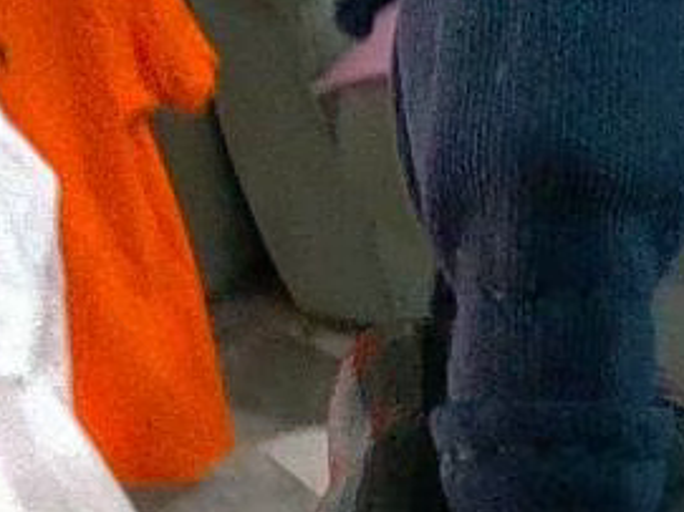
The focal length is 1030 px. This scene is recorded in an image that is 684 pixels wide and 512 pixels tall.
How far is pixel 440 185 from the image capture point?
67 millimetres

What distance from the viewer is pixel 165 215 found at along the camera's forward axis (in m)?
0.965

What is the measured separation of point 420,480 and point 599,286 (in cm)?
1.8

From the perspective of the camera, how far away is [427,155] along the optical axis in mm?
69

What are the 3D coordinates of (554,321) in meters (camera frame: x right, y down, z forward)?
(0.013, 0.004, 0.062)

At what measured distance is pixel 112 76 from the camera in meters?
0.857

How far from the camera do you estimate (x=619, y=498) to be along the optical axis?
0.059m

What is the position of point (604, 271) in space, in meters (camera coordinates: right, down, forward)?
(0.016, 0.001, 0.062)

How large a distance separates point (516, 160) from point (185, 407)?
989 millimetres

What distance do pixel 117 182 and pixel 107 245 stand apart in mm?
59

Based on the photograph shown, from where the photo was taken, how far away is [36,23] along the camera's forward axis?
813 millimetres

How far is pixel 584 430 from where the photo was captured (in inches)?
2.34

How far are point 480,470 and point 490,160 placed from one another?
0.064 ft

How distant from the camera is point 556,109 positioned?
0.062m

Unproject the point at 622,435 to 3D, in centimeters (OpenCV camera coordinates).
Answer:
(1.7, 1.1, 6.0)

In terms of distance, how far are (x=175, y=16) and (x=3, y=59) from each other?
0.139 meters

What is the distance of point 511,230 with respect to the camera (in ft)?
0.207
